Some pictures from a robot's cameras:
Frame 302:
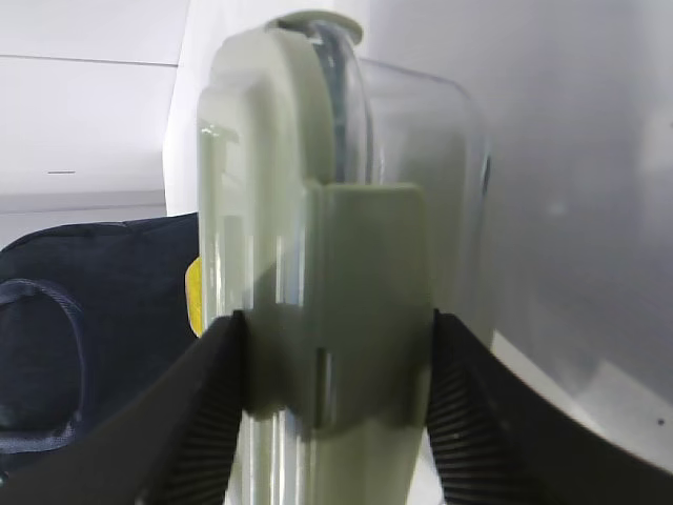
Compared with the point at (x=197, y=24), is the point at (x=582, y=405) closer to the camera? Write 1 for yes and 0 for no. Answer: 1
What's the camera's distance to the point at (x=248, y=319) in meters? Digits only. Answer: 0.113
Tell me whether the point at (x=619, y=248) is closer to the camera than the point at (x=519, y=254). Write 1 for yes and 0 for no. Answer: 1
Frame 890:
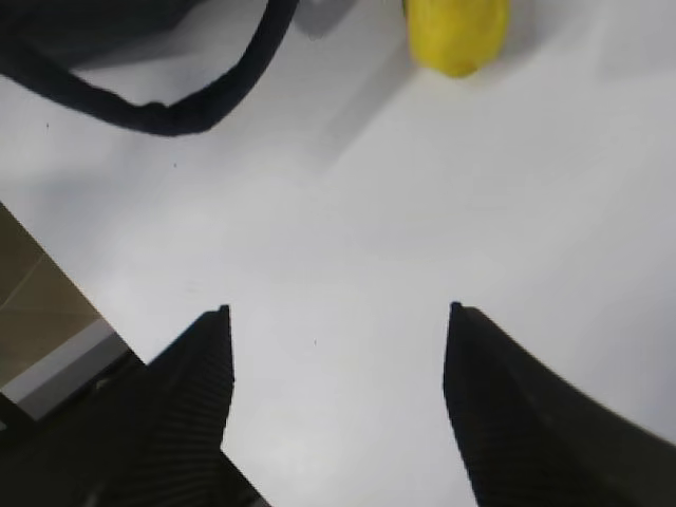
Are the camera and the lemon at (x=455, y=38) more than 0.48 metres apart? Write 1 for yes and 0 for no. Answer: 0
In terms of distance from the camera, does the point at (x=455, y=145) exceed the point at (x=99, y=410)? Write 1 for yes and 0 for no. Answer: 1
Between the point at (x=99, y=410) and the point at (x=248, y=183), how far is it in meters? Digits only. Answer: 0.207
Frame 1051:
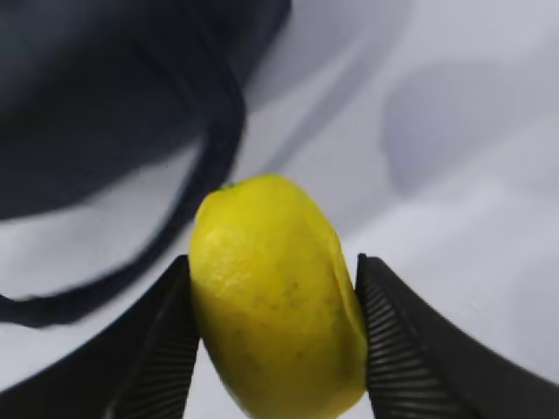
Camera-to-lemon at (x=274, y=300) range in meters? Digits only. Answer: 0.099
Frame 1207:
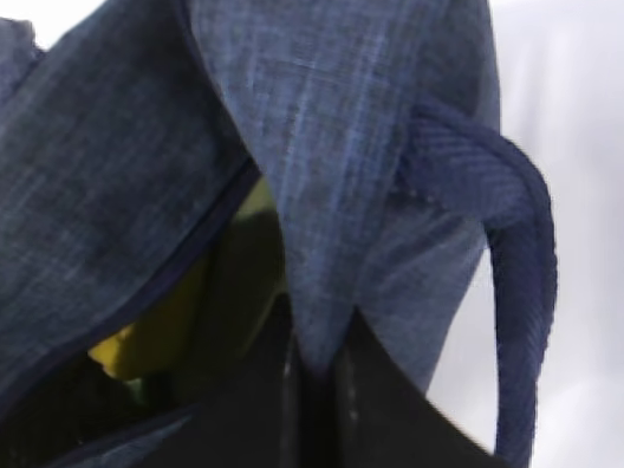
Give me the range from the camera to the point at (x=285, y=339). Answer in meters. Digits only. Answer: 0.096
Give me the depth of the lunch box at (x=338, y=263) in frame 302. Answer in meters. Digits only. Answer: 0.095
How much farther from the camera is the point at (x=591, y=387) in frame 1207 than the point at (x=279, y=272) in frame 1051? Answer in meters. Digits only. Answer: 0.221
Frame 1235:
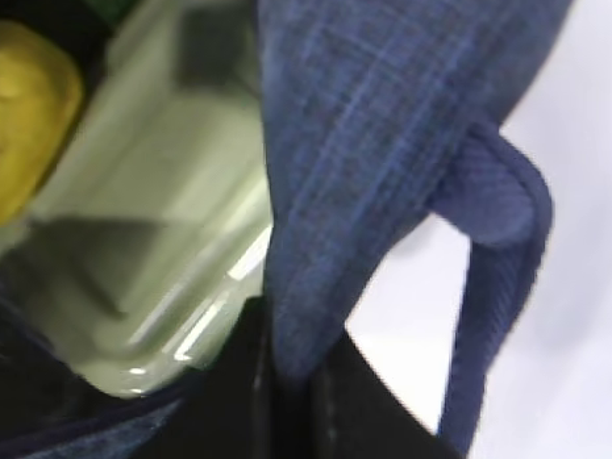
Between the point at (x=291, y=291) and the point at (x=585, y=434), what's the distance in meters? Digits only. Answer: 0.265
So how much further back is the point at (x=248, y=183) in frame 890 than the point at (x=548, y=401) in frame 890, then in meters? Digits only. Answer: 0.199
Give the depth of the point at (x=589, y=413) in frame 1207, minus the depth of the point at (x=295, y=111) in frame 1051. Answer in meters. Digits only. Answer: 0.058
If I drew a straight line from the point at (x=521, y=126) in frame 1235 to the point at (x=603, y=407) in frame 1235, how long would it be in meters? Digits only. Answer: 0.140
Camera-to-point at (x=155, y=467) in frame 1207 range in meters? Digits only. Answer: 0.065
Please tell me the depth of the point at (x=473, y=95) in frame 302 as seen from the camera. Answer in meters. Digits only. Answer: 0.136
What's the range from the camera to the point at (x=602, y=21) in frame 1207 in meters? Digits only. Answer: 0.352
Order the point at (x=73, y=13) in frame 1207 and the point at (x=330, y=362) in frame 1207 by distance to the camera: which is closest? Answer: point at (x=330, y=362) in frame 1207
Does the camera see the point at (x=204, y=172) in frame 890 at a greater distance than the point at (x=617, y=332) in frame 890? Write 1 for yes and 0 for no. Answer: 1
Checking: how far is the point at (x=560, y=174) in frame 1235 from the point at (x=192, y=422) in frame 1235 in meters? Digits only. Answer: 0.289
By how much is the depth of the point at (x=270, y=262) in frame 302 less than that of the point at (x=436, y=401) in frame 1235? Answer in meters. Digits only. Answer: 0.210
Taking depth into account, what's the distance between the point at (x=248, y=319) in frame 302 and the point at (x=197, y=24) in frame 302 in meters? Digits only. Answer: 0.504
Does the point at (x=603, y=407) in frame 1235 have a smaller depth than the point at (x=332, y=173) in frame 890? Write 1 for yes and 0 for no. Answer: 0
